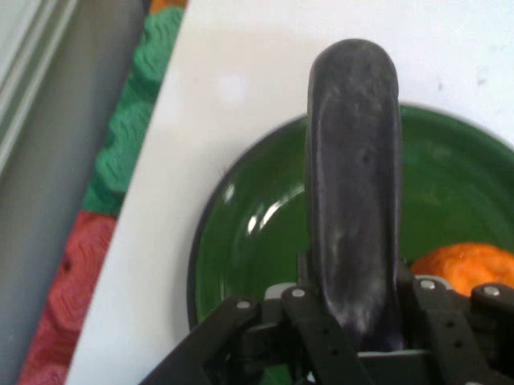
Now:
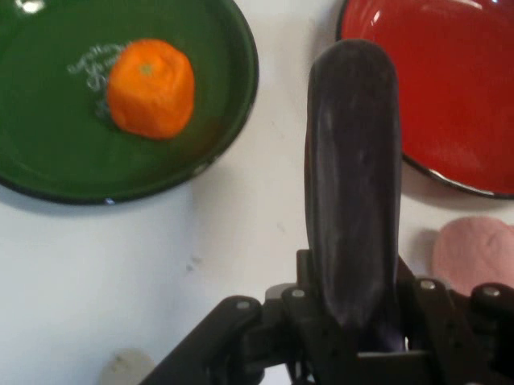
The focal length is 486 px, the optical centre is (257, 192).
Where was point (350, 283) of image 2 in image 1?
moved
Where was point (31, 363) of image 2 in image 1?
out of view
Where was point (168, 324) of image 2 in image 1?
out of view
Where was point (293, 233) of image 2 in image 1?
out of view
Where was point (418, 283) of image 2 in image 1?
on the gripper
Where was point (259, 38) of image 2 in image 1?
out of view
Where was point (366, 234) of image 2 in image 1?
moved
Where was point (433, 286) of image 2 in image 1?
on the gripper
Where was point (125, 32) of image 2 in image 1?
hidden
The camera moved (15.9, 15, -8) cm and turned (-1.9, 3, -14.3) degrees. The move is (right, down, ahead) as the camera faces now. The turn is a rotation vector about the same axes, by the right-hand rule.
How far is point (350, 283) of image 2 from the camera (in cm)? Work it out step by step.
In image 1: it moved, so can't triangulate
Depth ≈ 14.5 cm
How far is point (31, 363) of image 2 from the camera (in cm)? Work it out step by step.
In image 1: out of view, so can't triangulate
Depth ≈ 29.5 cm
